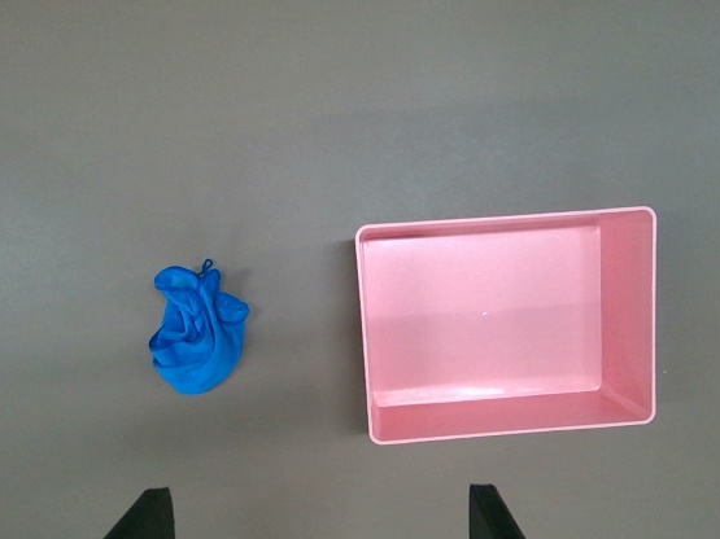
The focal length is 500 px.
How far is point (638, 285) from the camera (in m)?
0.566
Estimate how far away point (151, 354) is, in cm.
64.3
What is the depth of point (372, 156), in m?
0.610
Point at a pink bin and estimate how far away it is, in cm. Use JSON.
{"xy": [509, 324], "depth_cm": 64.2}
